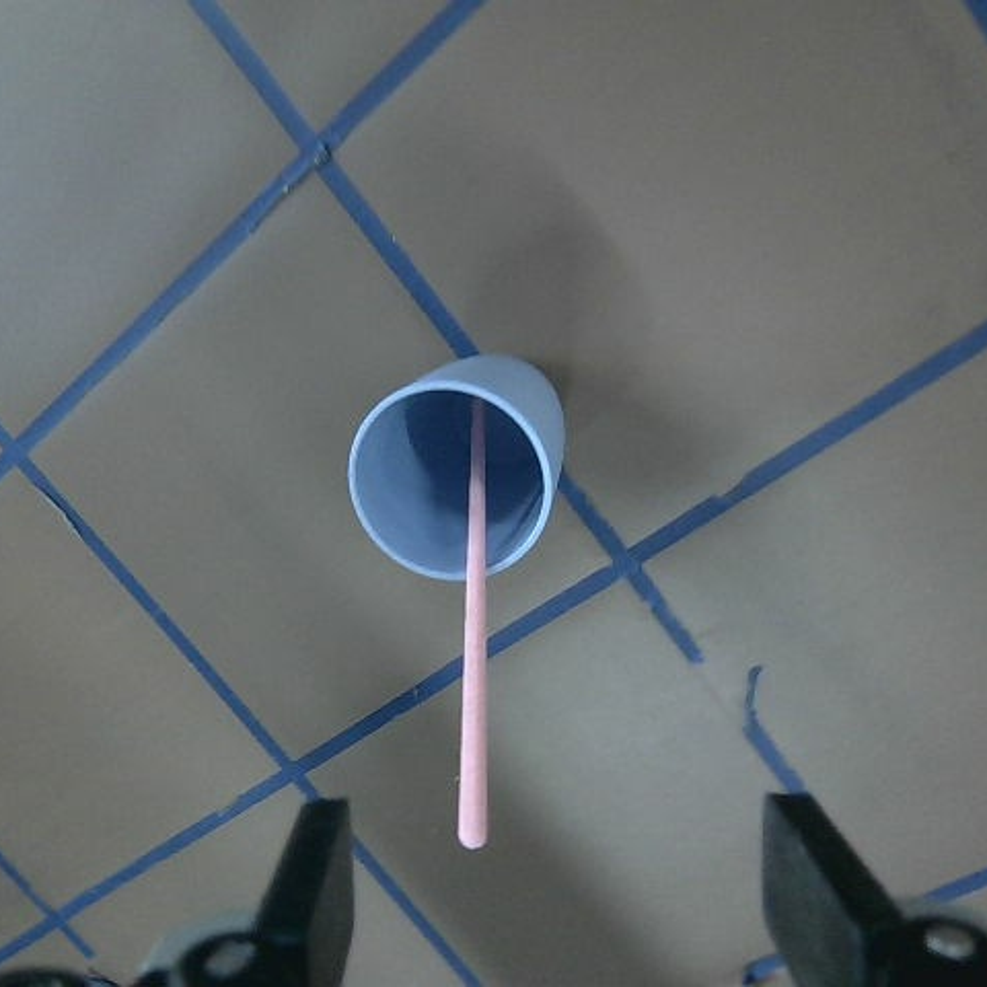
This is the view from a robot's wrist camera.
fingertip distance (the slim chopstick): 17 cm
